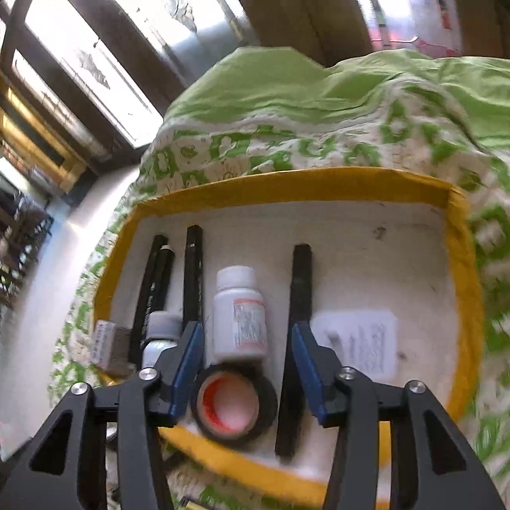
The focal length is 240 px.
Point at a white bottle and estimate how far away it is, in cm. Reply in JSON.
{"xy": [239, 314], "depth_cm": 14.6}
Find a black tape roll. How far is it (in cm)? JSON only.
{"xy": [235, 404], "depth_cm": 14.7}
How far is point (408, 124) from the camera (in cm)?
13.8
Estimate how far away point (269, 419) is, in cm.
12.7
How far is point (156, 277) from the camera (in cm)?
22.4
